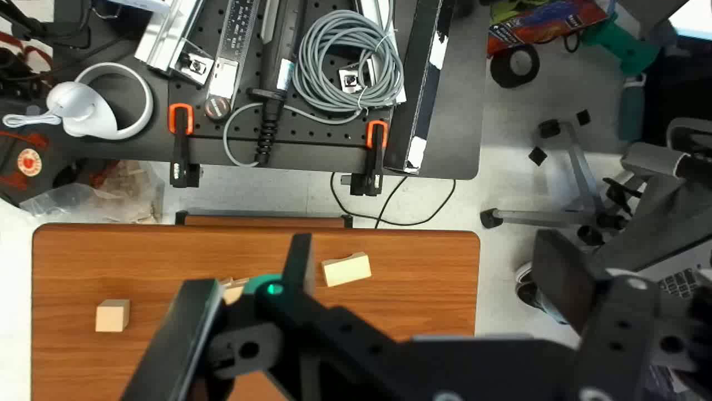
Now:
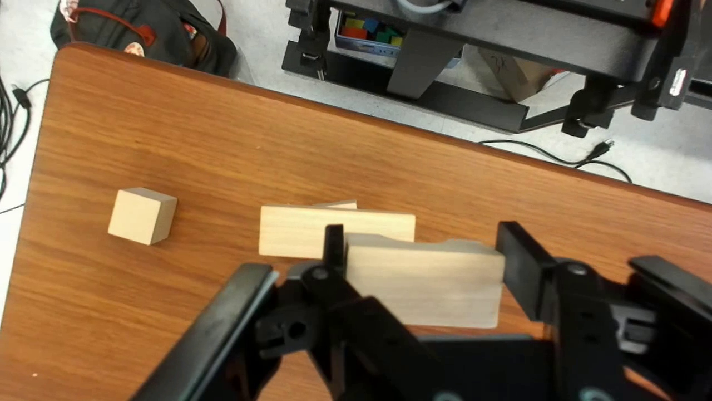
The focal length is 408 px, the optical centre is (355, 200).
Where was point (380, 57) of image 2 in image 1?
hidden
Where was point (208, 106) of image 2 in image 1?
[136, 245]
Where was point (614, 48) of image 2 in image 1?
[355, 159]
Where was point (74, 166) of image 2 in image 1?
[60, 297]
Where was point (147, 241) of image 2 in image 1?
[120, 329]
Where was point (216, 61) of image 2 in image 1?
hidden
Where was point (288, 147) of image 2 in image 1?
[189, 256]
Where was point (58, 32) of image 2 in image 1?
out of view
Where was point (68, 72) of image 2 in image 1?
[43, 245]
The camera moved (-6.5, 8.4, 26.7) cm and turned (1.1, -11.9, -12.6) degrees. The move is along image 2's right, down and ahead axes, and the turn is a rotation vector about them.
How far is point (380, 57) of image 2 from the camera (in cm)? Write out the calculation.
In image 1: hidden, so can't triangulate
Depth ≈ 100.2 cm
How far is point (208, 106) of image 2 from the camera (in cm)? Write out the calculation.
In image 1: (136, 245)
Lens distortion: small
With the camera's turn undone = (136, 245) rotated by (-1.1, 11.9, 12.6) degrees = (230, 213)
Parallax in y = 213 - 106 = 107 px
Pixels from centre = 213 - 200 = 13 px
Depth = (focal length · move down - pixels from centre · move ahead) / parallax = (408 · 8.4 - 13 · 26.7) / 107 = (3427.2 - 347.1) / 107 = 3080.1 / 107 = 28.8 cm
